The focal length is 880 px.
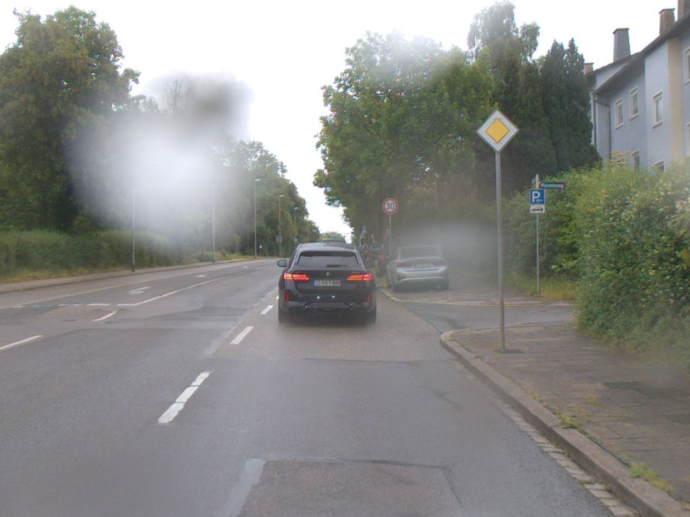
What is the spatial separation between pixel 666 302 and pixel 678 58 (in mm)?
26099

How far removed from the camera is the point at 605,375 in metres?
9.32

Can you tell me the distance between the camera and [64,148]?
4606 centimetres

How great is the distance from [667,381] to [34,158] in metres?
42.3

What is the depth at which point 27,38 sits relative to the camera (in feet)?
163

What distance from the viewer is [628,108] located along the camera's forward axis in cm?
4091

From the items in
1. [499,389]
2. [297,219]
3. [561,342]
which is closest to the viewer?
[499,389]

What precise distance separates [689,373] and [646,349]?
1758 mm

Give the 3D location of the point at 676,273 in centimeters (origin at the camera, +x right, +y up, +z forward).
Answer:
(396, -16, 1067)

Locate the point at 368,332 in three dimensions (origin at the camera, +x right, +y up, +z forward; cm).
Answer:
(41, -125, 1583)

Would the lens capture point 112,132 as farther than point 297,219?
Yes

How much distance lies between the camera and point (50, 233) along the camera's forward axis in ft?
144

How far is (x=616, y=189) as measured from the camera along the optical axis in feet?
41.2

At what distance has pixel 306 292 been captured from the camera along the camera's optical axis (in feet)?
52.2

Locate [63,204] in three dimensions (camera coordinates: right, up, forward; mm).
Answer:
(-16373, 3024, 51116)

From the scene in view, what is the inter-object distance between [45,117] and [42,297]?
25.5m

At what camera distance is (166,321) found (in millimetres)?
16045

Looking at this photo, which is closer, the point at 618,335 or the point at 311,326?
the point at 618,335

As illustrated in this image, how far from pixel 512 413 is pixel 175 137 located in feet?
222

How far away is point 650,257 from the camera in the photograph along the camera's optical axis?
1143 cm

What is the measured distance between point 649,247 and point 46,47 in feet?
138

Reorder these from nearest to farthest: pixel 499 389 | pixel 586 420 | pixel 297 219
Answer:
pixel 586 420
pixel 499 389
pixel 297 219

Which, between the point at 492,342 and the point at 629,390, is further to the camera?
the point at 492,342
